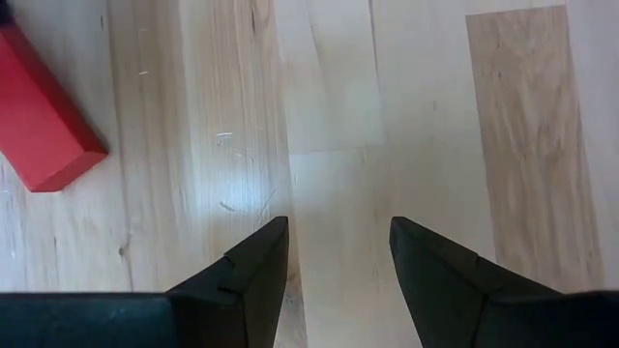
How far ahead, along the approach direction, is the red block at (52, 149) from the gripper fingers?
Answer:
about 1.1 inches
I'm aiming for the red block at (52, 149): left or right from here?
Answer:
left
From what the wrist cam shows, up or down to be dead-on the red block at (52, 149)?
Answer:
up
